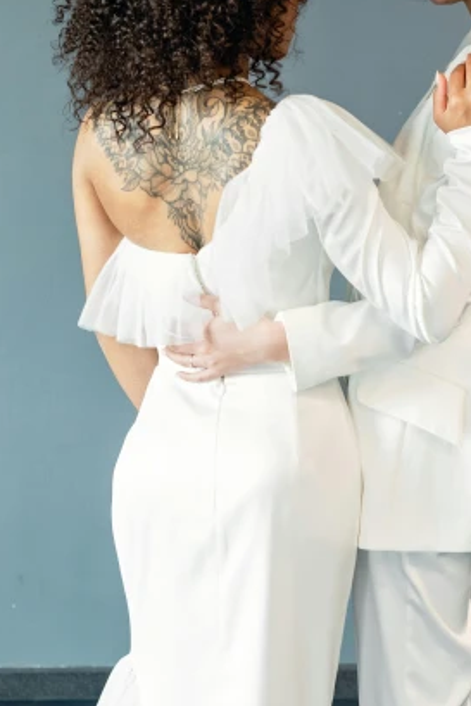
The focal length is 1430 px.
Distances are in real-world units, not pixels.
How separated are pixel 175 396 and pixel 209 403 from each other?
0.23 feet

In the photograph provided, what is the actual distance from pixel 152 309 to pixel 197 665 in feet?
1.77

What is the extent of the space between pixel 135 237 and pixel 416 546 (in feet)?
2.09

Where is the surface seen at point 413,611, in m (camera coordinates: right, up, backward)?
(0.28, -0.41, -2.26)

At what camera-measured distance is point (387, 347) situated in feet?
6.96

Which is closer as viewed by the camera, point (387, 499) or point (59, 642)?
point (387, 499)

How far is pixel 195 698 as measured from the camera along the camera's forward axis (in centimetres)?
216

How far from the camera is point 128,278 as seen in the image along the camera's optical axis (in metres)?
2.16

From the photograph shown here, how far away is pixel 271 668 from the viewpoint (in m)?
2.08

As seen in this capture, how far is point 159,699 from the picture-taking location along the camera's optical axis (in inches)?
86.8

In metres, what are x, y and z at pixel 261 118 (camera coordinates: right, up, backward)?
(0.04, 0.33, -2.02)

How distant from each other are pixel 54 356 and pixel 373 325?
168cm

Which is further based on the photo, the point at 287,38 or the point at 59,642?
the point at 59,642

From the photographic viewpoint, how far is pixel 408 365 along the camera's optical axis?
219 cm

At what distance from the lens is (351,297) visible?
238 cm

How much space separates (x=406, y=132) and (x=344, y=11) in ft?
4.50

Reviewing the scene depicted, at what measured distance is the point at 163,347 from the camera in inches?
85.4

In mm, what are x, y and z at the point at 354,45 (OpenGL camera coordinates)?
(295, 760, -3568)

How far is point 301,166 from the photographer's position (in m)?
1.96

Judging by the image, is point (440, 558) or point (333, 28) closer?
point (440, 558)

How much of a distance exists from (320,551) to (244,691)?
0.77ft
